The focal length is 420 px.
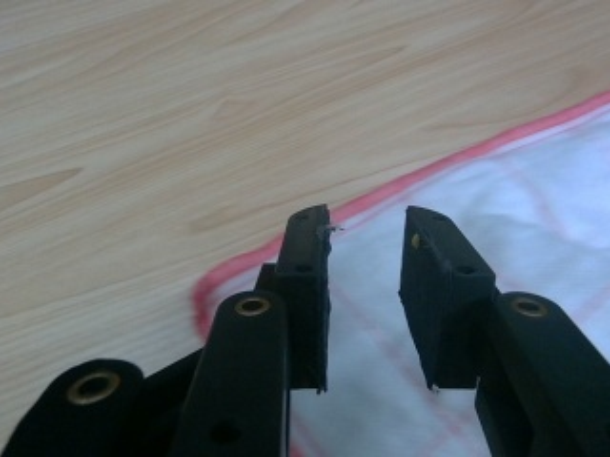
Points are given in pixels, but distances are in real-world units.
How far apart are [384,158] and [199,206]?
3.32 inches

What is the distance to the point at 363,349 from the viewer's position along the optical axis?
0.472ft

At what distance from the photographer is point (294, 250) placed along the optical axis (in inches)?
3.29

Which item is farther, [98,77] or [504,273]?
[98,77]

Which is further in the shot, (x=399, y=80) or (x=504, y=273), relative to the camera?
(x=399, y=80)

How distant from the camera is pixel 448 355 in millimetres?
77

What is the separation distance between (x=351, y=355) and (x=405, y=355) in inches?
0.73

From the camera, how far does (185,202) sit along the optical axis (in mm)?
180

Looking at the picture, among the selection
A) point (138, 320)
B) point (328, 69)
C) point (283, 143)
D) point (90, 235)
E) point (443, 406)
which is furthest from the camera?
point (328, 69)

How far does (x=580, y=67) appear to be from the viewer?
0.698ft

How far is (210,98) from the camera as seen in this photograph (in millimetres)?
213

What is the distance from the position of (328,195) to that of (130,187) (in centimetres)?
8.7

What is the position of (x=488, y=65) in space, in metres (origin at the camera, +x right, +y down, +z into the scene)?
(0.099, -0.088, 0.217)

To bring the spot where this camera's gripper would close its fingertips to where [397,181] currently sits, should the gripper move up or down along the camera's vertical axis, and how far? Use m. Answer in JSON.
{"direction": "up", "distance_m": 0.028}

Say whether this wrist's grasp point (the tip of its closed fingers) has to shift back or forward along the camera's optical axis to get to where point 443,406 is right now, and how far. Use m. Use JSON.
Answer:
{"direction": "forward", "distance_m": 0.020}

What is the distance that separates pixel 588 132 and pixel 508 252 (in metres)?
0.084

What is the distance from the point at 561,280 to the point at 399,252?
0.062 m

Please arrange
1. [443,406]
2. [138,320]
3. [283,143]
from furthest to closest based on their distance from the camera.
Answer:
1. [283,143]
2. [138,320]
3. [443,406]

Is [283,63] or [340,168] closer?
[340,168]

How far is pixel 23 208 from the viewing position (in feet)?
0.602

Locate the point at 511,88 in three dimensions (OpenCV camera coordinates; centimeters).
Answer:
(10.7, -7.2, 20.7)

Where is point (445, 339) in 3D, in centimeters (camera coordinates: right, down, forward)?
(2.6, 2.1, 7.6)

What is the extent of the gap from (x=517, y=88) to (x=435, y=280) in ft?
0.569

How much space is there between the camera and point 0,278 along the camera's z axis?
0.166 metres

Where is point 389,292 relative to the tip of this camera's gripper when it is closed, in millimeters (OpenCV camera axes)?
(16, 16, 41)

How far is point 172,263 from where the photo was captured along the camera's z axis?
165mm

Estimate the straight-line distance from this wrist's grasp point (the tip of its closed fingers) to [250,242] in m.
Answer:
0.067
